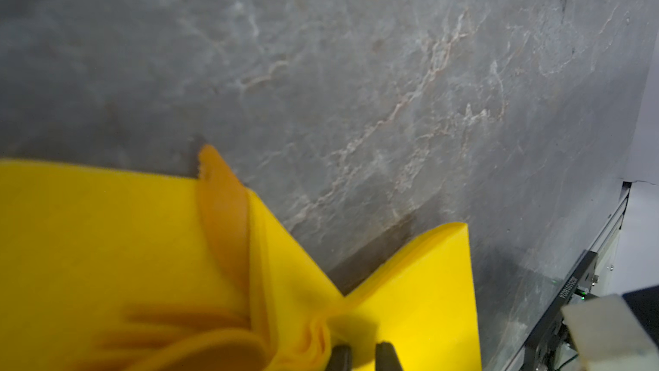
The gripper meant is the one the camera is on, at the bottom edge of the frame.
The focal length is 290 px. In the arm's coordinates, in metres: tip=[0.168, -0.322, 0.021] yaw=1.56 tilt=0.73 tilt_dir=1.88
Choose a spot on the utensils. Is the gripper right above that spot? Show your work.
Utensils: at (223, 211)
Spot straight below the gripper: (335, 346)
Gap right in the image ≈ -0.033 m
Gap up in the image ≈ 0.054 m
Image right, in the arm's axes = (cos(yaw), sin(yaw)) = (cos(1.56), sin(1.56)) = (0.011, 1.000)
Image up, in the arm's axes = (-sin(yaw), cos(yaw)) = (-1.000, 0.011)
Move = gap right × image right + gap up × image up = -0.033 × (0.011, 1.000) + 0.054 × (-1.000, 0.011) = (-0.054, -0.032) m
Goal = tip + move = (0.168, -0.322) + (-0.054, -0.032) = (0.114, -0.354) m
Length of the move = √((-0.054)² + (-0.032)²) = 0.063 m
Lined up (within 0.02 m)? 0.063 ≥ 0.02, so no
